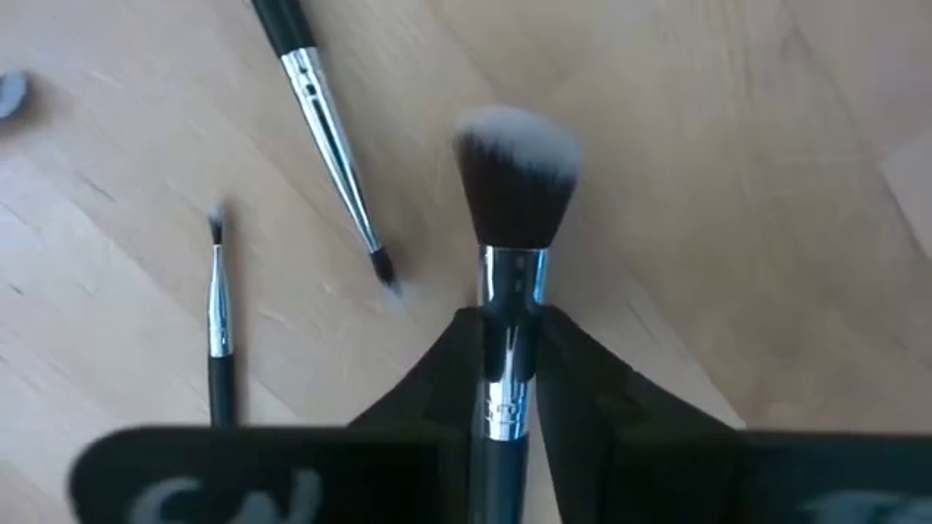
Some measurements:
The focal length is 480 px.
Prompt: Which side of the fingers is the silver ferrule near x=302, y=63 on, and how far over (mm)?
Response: Something like 38 mm left.

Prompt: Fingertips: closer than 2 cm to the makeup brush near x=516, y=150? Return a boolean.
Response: false

